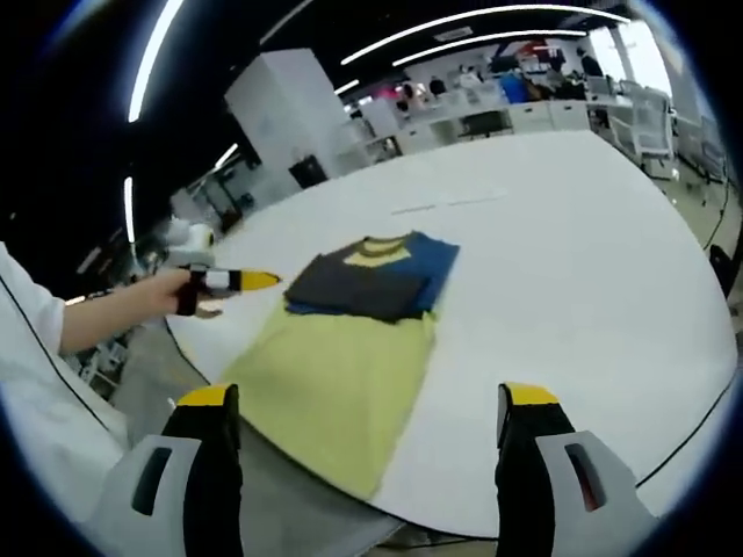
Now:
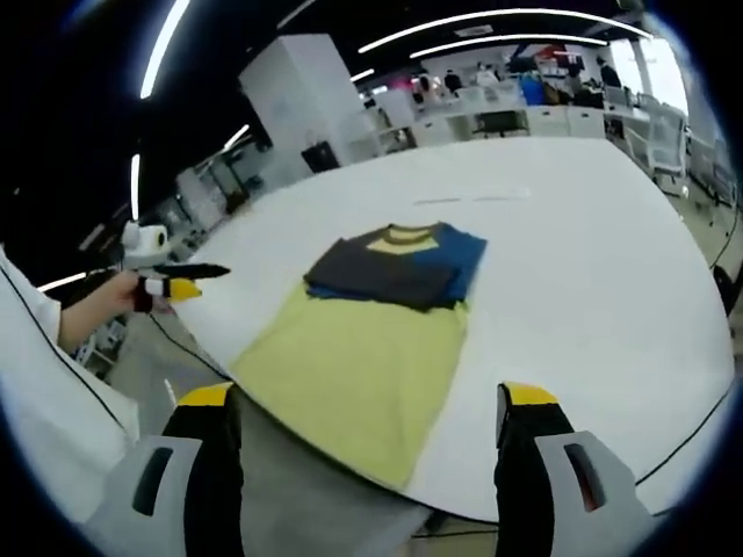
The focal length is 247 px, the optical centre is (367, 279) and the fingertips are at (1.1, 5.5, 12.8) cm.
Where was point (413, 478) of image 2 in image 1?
[380, 487]
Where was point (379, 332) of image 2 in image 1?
[350, 345]
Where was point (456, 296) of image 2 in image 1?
[424, 306]
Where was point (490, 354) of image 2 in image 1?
[459, 362]
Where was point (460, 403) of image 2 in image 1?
[429, 412]
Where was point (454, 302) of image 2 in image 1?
[422, 312]
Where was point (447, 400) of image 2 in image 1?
[414, 411]
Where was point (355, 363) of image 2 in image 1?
[328, 377]
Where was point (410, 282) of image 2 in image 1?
[381, 294]
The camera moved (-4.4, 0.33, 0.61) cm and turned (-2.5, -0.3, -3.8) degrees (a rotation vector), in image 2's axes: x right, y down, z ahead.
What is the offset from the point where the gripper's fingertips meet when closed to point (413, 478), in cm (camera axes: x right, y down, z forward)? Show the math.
In image 1: (380, 487)
Lens distortion: too large to triangulate
Estimated depth ≈ 17.8 cm
Right of the camera ≈ 4.5 cm
Down from the camera ≈ 19.3 cm
From the fingertips = (right, down, depth) - fingertips = (4.5, 19.3, 17.8) - (1.1, 5.5, 12.8) = (3.4, 13.8, 5.0) cm
Is that point where the fingertips would close? no
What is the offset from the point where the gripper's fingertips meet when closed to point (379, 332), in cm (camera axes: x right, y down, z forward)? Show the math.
In image 1: (350, 345)
Lens distortion: small
Corrected for the turn = (350, 345) rotated by (2.5, 0.3, 3.8) degrees = (348, 332)
Disparity in x = 348 - 379 = -31 px
Pixels from centre = 348 - 367 = -19 px
Depth = (focal length × move right - pixels from centre × move ahead) / disparity = (247 × (-4.4) - (-19) × 0.61) / (-31) = (-1086.8 - (-11.59)) / (-31) = -1075.21 / (-31) = 34.7 cm
Right of the camera = (x - centre x) × depth / focal length = (379 - 367) × 34.7 / 247 = 1.7 cm
Down from the camera = (y - centre y) × depth / focal length = (332 - 279) × 34.7 / 247 = 7.4 cm
From the fingertips = (right, down, depth) - fingertips = (1.7, 7.4, 34.7) - (1.1, 5.5, 12.8) = (0.6, 1.9, 21.9) cm
Is that point where the fingertips would close? no
